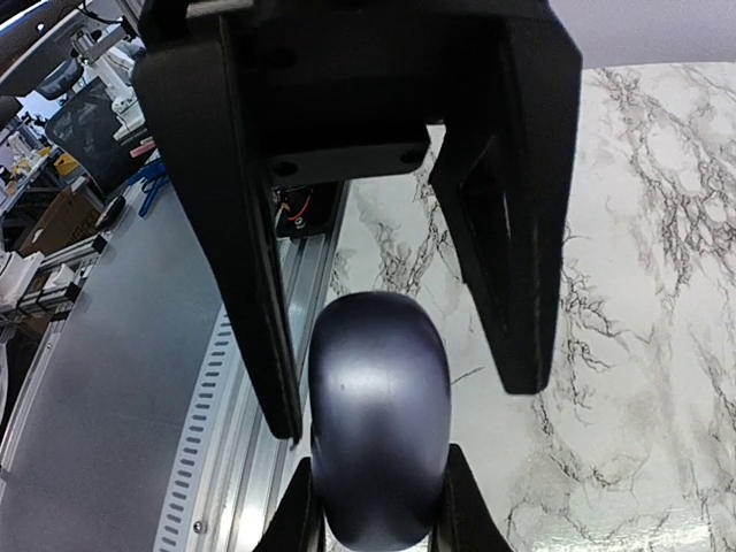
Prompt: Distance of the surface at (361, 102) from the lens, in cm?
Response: 10.2 cm

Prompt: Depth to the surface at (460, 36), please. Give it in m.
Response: 0.074 m

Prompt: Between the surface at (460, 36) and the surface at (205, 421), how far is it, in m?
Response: 0.346 m

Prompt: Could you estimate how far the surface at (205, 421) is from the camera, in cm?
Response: 32.0 cm

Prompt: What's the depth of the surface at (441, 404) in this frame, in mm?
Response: 70 mm

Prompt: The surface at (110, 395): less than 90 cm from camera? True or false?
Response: true

